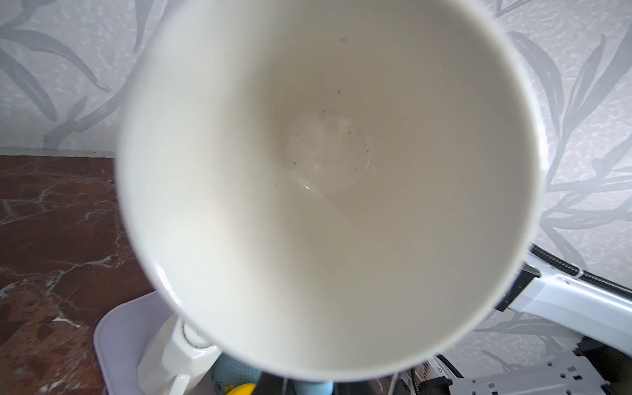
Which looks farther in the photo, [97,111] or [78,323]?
[97,111]

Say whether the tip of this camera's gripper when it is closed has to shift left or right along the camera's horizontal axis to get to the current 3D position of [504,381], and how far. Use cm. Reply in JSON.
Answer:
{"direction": "right", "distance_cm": 29.5}

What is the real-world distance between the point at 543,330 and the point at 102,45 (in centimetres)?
109.9

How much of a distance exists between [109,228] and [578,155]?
3.143 feet

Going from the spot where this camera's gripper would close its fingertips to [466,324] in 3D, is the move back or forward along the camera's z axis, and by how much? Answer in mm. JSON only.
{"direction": "back", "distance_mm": 39}

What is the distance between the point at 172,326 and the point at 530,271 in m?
0.393

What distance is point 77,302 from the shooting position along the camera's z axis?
292 millimetres

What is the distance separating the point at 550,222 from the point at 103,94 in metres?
0.999

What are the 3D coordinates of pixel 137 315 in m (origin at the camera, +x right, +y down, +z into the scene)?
(-0.255, 0.160, 0.318)

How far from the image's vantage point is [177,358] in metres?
0.237

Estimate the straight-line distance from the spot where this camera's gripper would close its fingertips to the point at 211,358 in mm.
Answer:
232

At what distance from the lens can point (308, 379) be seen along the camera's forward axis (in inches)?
2.23

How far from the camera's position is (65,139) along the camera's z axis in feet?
1.385

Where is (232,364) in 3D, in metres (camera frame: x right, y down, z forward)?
(-0.109, 0.208, 0.293)

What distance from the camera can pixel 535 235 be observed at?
54.7cm

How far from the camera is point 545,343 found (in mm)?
558

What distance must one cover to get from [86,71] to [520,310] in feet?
2.342

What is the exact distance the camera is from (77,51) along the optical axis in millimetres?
357

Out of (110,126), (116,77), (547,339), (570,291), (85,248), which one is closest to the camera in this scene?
(570,291)

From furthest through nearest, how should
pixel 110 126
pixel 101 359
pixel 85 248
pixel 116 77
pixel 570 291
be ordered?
pixel 110 126 → pixel 116 77 → pixel 85 248 → pixel 101 359 → pixel 570 291

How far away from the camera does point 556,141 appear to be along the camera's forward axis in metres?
0.514

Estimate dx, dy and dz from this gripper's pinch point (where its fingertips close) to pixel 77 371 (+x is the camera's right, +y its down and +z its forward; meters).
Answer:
(-0.274, 0.138, 0.162)

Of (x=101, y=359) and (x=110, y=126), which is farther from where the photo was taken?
(x=110, y=126)

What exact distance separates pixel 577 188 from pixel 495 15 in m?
0.430

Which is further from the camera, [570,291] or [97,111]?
[97,111]

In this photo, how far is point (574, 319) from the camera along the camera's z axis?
25.0 cm

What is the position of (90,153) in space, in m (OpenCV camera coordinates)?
(-0.461, -0.083, 0.453)
